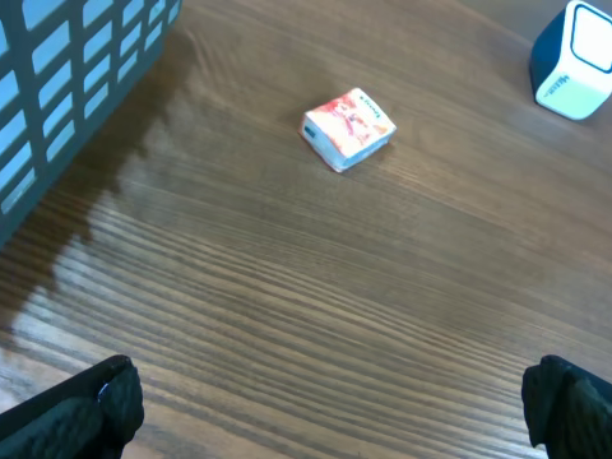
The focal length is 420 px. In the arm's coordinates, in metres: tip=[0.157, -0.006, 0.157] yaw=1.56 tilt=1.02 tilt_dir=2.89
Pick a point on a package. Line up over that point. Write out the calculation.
Package: at (347, 128)
Where the gripper would land: (226, 430)
Offset right in the picture: about 0.065 m
Offset up in the picture: about 0.233 m
Picture right, in the arm's axes = (cos(yaw), sin(yaw)) = (cos(1.56), sin(1.56)) = (0.011, 1.000)
Picture up, in the arm's axes = (-sin(yaw), cos(yaw)) = (-1.000, 0.011)
Move = offset right * picture right + offset up * picture up = 0.065 * (0.011, 1.000) + 0.233 * (-1.000, 0.011) = (-0.232, 0.068) m
New position = tip + move = (0.157, -0.006) + (-0.232, 0.068) = (-0.075, 0.062) m
Distance to move = sqrt((-0.232)^2 + 0.068^2) = 0.242 m
Lined up to begin with (within 0.02 m)? 0.242 >= 0.02, so no
